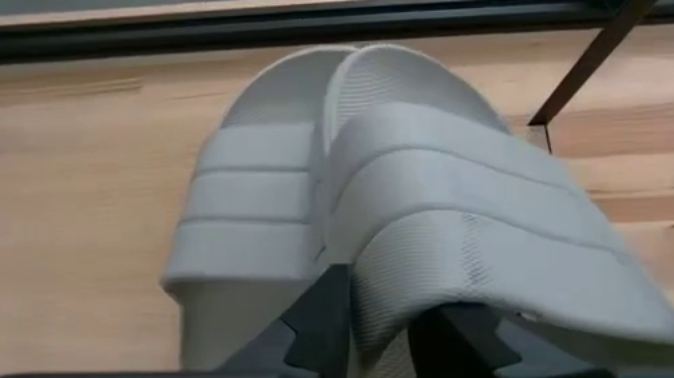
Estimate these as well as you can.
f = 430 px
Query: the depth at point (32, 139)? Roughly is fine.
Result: 27 cm
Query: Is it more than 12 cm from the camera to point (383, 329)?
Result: nope
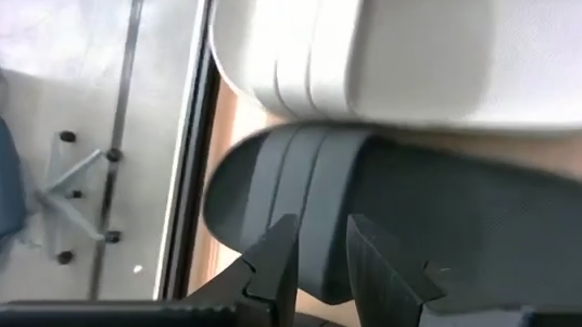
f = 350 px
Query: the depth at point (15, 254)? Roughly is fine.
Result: 219 cm
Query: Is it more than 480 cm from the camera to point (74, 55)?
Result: nope
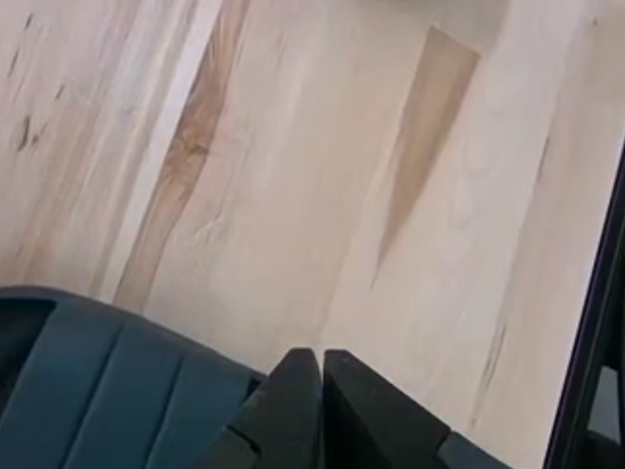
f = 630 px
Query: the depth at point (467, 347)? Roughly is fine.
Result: 30 cm
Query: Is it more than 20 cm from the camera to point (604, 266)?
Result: yep
